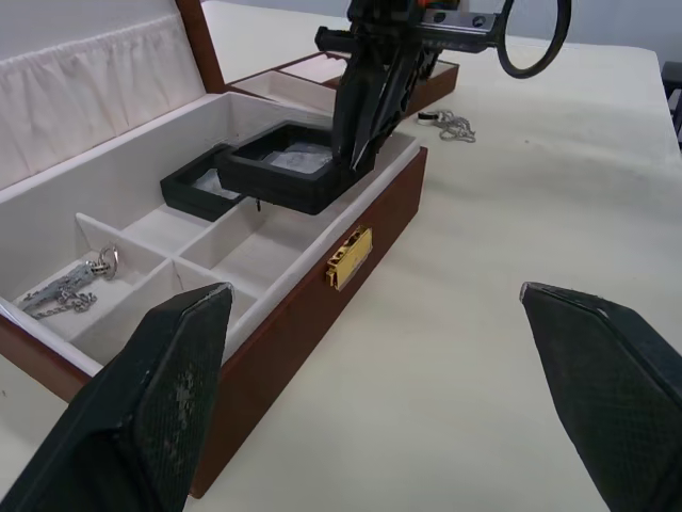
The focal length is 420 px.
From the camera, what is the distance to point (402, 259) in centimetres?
26.7

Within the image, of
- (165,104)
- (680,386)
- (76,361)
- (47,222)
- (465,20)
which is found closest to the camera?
(680,386)

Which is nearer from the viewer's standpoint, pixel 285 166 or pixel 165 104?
pixel 285 166

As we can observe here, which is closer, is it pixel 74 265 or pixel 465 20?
pixel 465 20

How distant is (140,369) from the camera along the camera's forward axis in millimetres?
62

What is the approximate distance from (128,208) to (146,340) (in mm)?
239

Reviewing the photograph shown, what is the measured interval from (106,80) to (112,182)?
67 mm

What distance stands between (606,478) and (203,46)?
34.7 cm

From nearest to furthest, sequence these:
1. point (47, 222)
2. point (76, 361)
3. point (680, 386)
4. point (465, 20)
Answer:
point (680, 386) < point (76, 361) < point (465, 20) < point (47, 222)

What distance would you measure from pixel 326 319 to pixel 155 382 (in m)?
0.157

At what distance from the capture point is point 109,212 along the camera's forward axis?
26.4 cm

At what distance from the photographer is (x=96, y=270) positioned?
242 mm

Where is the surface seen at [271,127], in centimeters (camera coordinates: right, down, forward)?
(-4.4, -8.3, 27.0)

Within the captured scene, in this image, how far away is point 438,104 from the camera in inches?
17.87

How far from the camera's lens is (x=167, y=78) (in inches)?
11.98

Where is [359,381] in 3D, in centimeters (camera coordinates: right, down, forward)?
(0.9, 6.1, 20.3)

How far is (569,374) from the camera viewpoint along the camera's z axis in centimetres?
8.2

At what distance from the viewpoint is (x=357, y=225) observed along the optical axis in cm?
21.0

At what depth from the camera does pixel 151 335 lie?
0.070 metres

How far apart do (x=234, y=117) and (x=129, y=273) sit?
0.498 feet

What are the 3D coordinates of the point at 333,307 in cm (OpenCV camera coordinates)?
(-0.4, 2.7, 21.9)

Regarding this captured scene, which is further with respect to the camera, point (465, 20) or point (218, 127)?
point (218, 127)

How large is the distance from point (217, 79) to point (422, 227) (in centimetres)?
19.8
